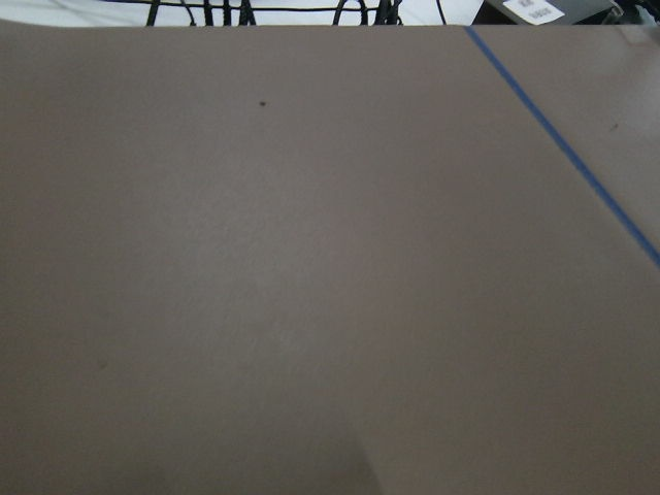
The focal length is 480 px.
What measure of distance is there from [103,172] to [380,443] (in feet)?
0.599

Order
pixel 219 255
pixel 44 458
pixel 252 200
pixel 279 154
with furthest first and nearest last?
pixel 279 154 > pixel 252 200 > pixel 219 255 > pixel 44 458

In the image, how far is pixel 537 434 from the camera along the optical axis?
218 millimetres

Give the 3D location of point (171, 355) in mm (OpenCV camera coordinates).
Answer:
(-65, 45, 196)

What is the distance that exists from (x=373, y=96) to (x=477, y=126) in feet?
0.260

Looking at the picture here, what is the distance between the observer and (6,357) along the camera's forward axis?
0.587ft

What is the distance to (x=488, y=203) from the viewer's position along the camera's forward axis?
0.984ft

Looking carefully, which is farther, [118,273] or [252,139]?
[252,139]

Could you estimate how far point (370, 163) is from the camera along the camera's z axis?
0.293m

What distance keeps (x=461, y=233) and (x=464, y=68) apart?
0.174 m

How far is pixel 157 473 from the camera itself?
6.72 inches

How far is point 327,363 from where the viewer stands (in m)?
0.211

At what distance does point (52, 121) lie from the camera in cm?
24.6

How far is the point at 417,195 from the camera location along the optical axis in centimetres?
28.7

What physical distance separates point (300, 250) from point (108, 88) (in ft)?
0.479

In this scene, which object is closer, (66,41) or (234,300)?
(234,300)

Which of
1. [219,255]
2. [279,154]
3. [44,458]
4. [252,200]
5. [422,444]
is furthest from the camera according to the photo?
[279,154]

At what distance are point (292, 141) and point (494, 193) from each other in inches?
5.25

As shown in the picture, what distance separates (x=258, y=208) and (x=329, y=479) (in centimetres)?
13.3

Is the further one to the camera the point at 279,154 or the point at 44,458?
the point at 279,154

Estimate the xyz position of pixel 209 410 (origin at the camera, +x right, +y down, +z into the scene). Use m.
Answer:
(-0.048, 0.065, 0.187)

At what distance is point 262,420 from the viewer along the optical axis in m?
0.190

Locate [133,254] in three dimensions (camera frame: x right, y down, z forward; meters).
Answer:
(-0.090, 0.004, 0.217)
